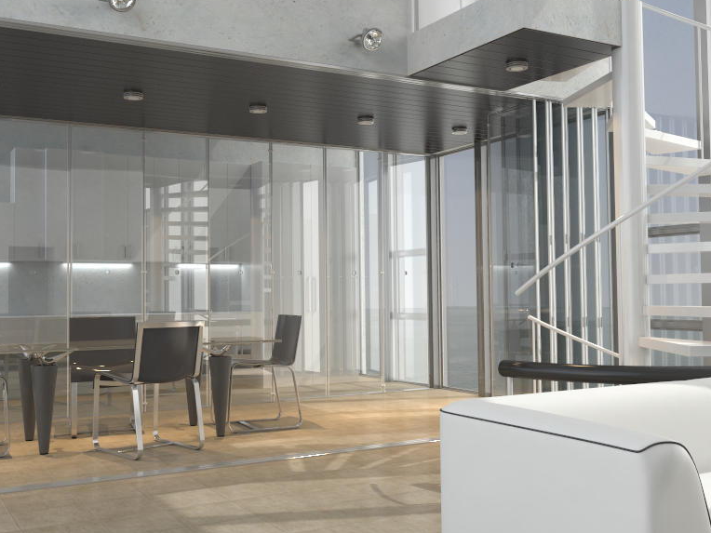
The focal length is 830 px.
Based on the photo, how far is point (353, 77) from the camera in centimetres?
609

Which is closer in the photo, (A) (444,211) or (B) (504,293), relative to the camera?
(B) (504,293)

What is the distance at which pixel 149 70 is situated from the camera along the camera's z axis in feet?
19.0

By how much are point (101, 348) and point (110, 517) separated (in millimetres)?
1971

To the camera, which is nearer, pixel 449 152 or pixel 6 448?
pixel 6 448

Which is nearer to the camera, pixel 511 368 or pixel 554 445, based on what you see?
pixel 554 445

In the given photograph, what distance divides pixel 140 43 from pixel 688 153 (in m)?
4.33

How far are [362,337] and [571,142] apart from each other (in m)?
3.20

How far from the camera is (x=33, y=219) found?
7.32 meters

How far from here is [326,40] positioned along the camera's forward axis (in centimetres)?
574

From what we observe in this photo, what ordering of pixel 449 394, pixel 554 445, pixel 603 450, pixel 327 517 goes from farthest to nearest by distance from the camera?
pixel 449 394, pixel 327 517, pixel 554 445, pixel 603 450

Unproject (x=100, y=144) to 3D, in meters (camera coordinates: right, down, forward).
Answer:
(-2.38, -1.14, 7.66)

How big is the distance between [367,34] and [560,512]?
400 cm

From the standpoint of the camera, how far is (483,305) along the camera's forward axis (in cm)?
870

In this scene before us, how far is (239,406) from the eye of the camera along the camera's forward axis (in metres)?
8.15

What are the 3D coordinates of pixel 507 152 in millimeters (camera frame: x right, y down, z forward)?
(1300, -979, 7077)

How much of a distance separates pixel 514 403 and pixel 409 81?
371cm

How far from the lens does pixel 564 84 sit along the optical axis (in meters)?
6.88

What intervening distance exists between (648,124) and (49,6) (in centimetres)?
424

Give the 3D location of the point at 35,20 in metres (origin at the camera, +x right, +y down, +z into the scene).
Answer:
(-1.86, -1.43, 4.76)

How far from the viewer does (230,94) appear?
6542mm

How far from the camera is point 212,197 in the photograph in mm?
8216

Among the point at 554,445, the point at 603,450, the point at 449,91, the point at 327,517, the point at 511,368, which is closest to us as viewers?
the point at 603,450
